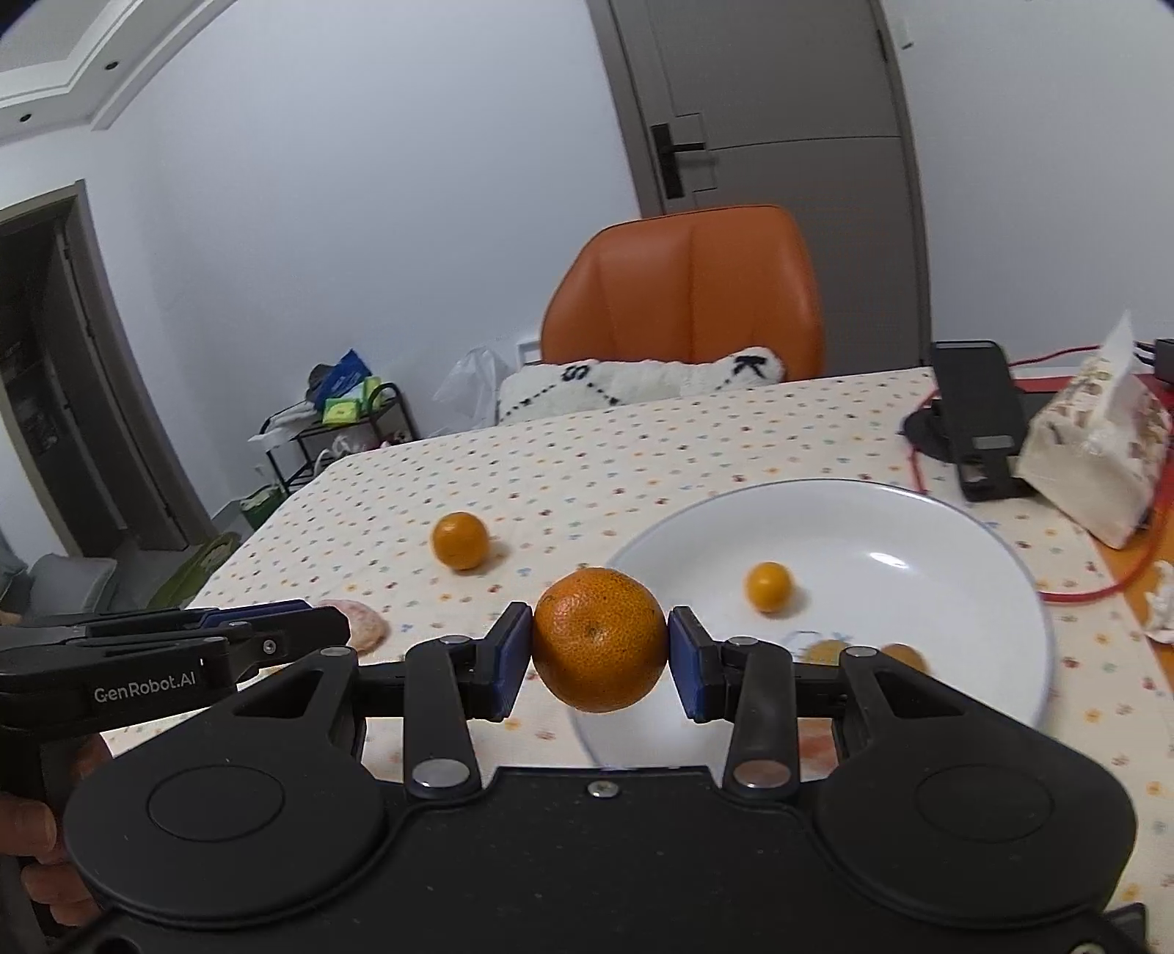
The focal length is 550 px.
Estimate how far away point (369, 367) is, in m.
1.934
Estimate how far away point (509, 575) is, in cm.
34.2
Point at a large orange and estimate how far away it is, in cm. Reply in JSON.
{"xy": [600, 638], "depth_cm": 12.4}
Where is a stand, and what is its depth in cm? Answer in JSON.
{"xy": [980, 425], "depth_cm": 29.8}
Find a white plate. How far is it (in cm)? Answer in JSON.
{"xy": [976, 543], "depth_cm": 21.3}
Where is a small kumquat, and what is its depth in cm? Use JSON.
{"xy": [769, 585], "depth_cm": 24.7}
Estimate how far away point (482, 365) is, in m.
1.627
